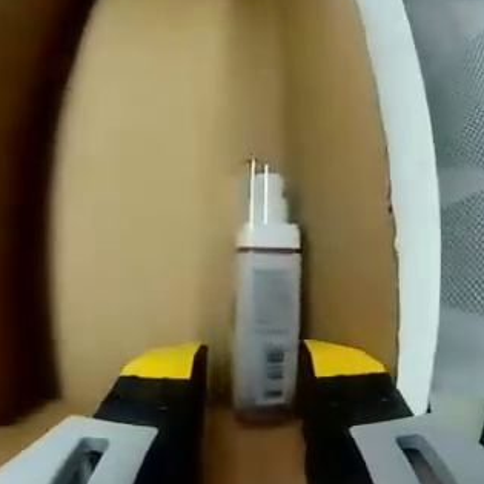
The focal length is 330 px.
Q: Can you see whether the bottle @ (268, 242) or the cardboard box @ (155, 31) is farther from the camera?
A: The cardboard box
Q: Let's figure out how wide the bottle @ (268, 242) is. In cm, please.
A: 2.6 centimetres
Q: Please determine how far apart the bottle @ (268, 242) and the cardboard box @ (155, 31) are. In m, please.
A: 0.141 metres
